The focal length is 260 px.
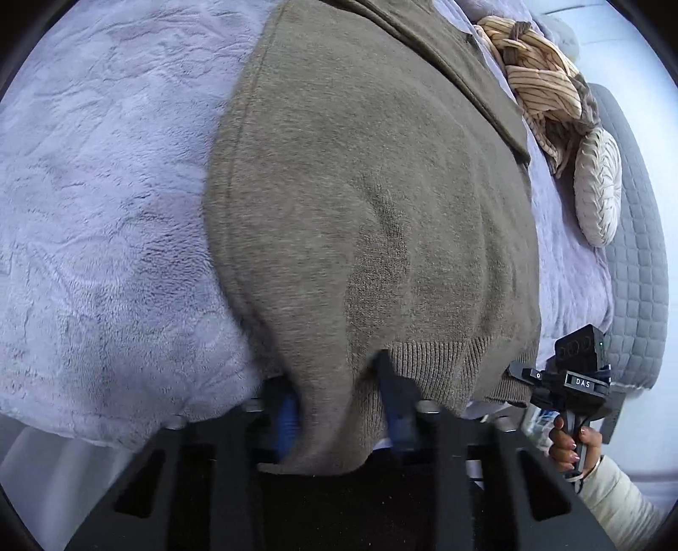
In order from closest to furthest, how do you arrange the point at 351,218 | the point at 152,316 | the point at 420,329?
the point at 152,316 → the point at 351,218 → the point at 420,329

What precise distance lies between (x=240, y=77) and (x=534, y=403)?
434mm

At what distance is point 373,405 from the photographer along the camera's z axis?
11.0 cm

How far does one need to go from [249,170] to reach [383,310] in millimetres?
77

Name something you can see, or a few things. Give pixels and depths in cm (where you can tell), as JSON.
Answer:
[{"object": "olive-brown knitted sweater", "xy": [360, 191], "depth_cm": 10.7}, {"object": "crumpled tan striped garment", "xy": [538, 81]}, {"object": "bed", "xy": [635, 263]}, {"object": "fluffy lilac blanket", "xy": [106, 212]}, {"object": "round cream cushion", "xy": [597, 187]}]

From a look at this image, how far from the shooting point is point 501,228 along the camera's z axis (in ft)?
0.619

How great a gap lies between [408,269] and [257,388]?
0.083 metres

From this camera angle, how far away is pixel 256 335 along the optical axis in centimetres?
9.0

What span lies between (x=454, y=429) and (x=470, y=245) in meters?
0.121

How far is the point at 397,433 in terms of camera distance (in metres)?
0.066

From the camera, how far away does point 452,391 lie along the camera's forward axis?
129 millimetres

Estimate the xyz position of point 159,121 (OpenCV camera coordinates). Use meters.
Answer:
(-0.073, -0.067, 0.070)

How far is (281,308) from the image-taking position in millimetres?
86

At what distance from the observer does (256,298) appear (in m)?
0.083

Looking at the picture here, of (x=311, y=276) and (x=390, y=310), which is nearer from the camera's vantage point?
(x=311, y=276)

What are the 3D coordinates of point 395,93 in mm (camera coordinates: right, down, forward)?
(34, -123, 128)

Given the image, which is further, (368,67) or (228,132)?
(368,67)

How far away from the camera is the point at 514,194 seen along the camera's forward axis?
249mm
